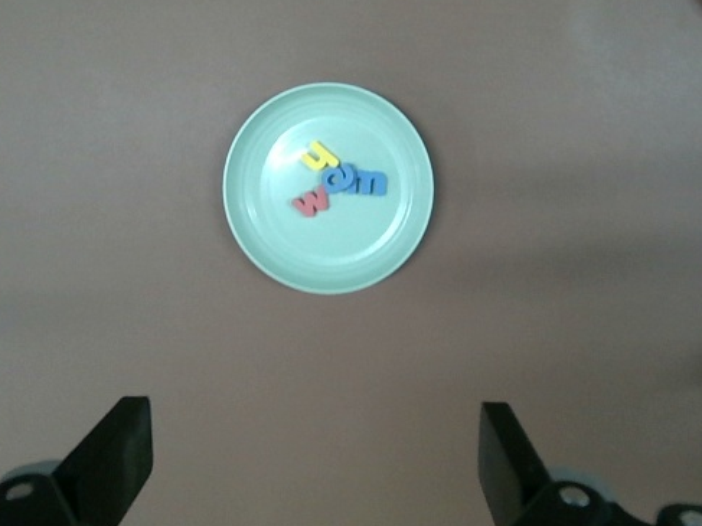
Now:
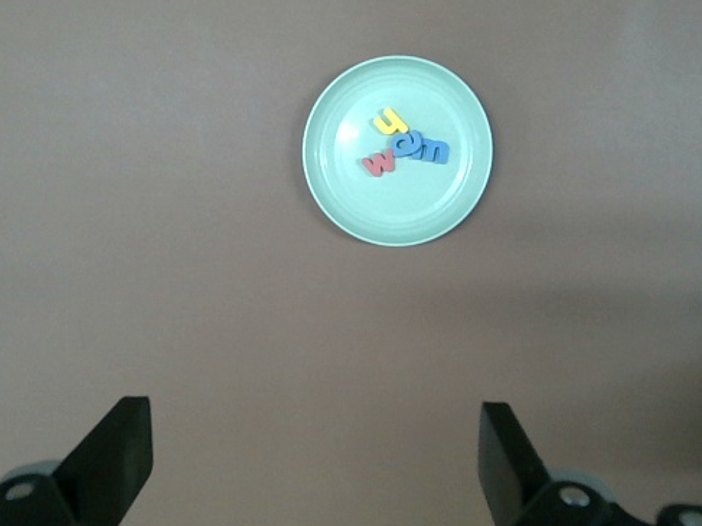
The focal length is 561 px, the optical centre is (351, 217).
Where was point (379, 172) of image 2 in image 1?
[313, 212]
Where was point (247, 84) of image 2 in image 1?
[157, 129]
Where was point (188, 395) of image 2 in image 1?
hidden
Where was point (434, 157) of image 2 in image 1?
[371, 190]
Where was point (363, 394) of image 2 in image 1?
[324, 453]
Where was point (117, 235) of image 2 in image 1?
[36, 307]
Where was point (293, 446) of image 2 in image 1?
[253, 516]
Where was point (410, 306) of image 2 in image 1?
[363, 354]
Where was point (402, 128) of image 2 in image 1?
[332, 162]
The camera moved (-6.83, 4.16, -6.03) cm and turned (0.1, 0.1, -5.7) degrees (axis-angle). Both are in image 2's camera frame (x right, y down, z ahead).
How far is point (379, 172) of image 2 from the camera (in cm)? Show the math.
In image 1: (313, 212)
Lens distortion: small
Without the rotation = (313, 212) rotated by (-0.1, -0.1, 5.7) degrees = (313, 209)
Parallax in x = 313 - 379 = -66 px
Pixels from centre = 313 - 351 = -38 px
Depth = (focal length * move right - pixels from centre * move ahead) / parallax = (561 * (-6.83) - (-38) * (-6.03)) / (-66) = (-3831.63 - 229.14) / (-66) = -4060.77 / (-66) = 61.5 cm
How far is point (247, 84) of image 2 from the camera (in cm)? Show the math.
In image 1: (157, 129)
Lens distortion: small
Without the rotation = (157, 129) rotated by (-0.1, -0.1, 5.7) degrees = (166, 111)
Parallax in x = 166 - 247 = -81 px
Pixels from centre = 166 - 351 = -185 px
Depth = (focal length * move right - pixels from centre * move ahead) / parallax = (561 * (-6.83) - (-185) * (-6.03)) / (-81) = (-3831.63 - 1115.55) / (-81) = -4947.18 / (-81) = 61.1 cm
